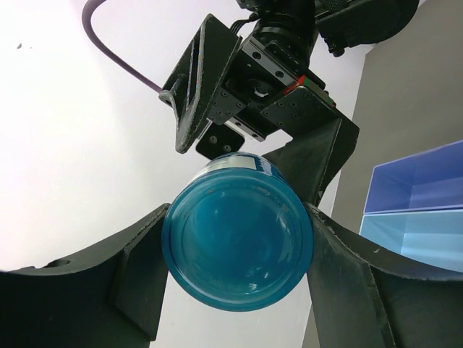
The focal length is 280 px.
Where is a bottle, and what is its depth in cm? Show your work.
Location: (239, 237)
Edge pixels: (187, 186), (291, 290)
Apparent span = √((291 - 187)² + (290 - 186)²) = 147 px
Physical span ≈ 6.3 cm
Distance from the camera = focal length · physical span / apparent span = 280 · 6.3 / 147 = 12.0 cm
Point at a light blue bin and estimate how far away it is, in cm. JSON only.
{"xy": [428, 237], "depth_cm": 36.2}
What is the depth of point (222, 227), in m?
0.119
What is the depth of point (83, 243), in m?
0.498
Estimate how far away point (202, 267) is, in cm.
12.0
